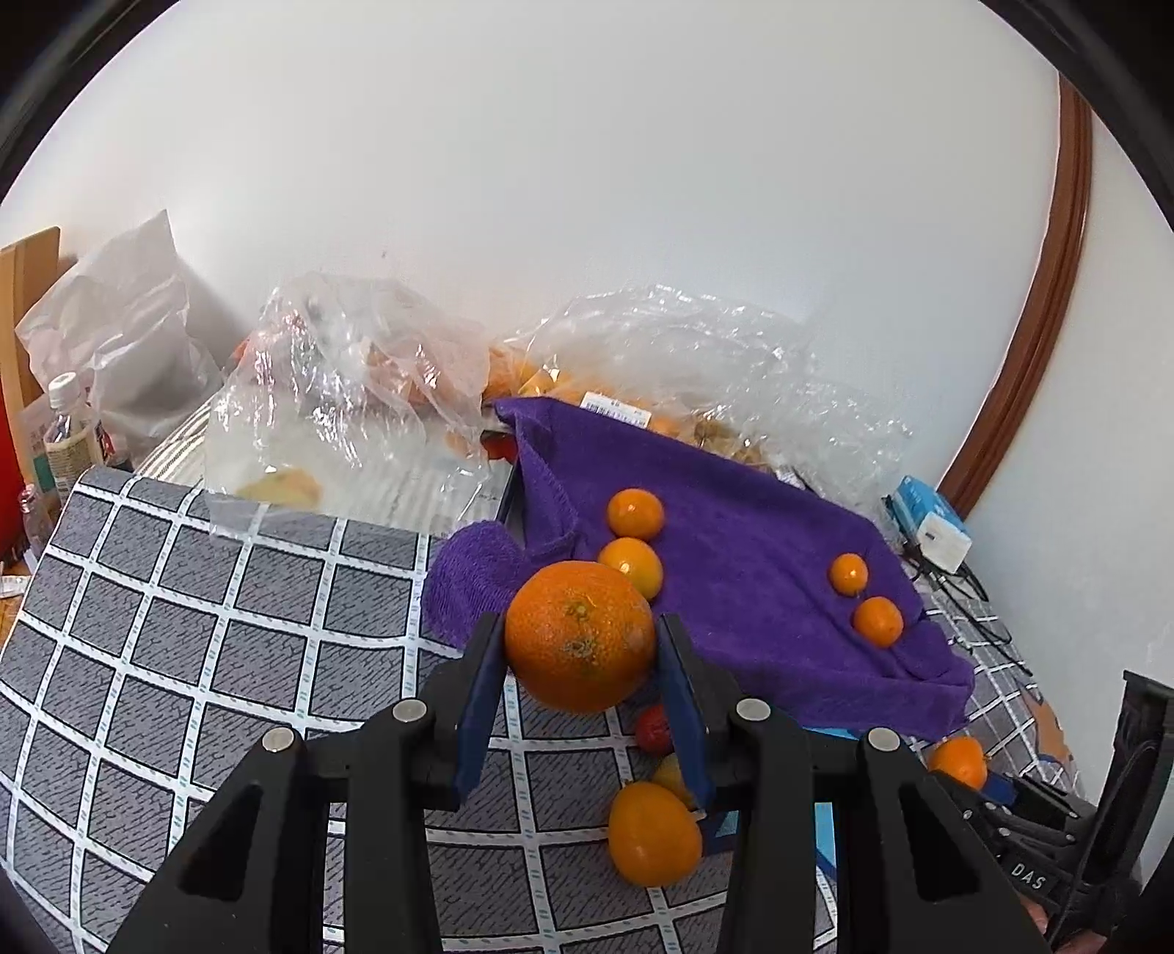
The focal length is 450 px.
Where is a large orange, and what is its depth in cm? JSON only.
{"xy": [580, 635], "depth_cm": 10.2}
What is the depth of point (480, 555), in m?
0.174
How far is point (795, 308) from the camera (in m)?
0.428
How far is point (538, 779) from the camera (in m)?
0.146
